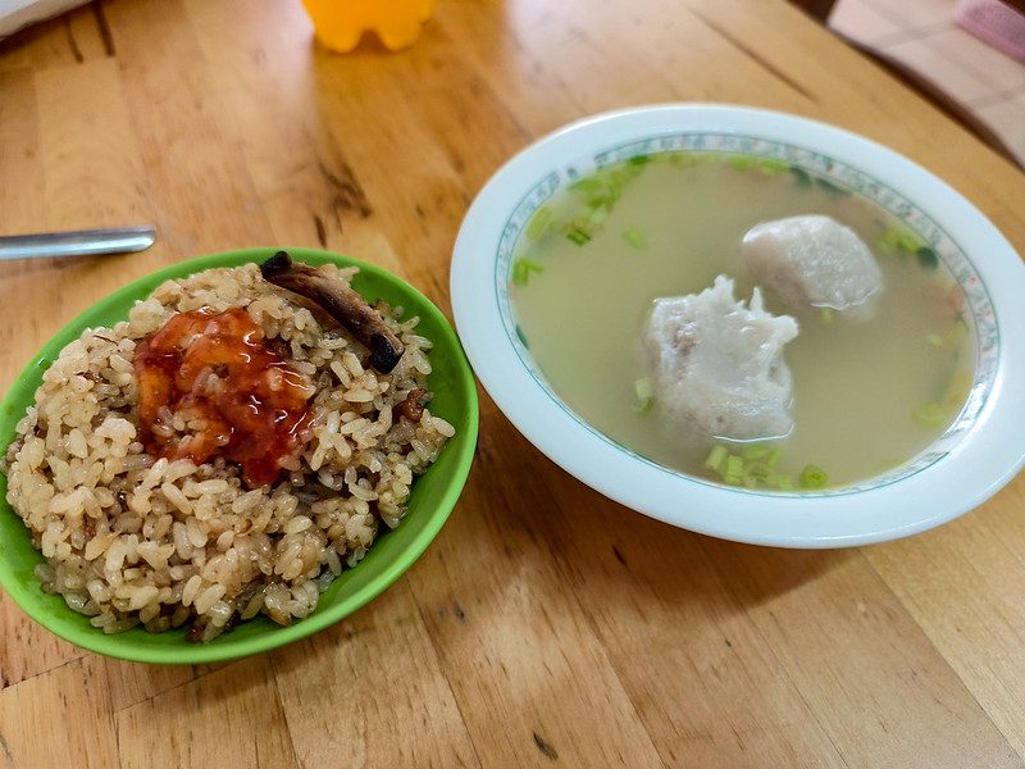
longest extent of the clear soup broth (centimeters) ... 13.3
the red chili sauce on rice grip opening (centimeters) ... 4.0
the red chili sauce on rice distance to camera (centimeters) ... 21.5
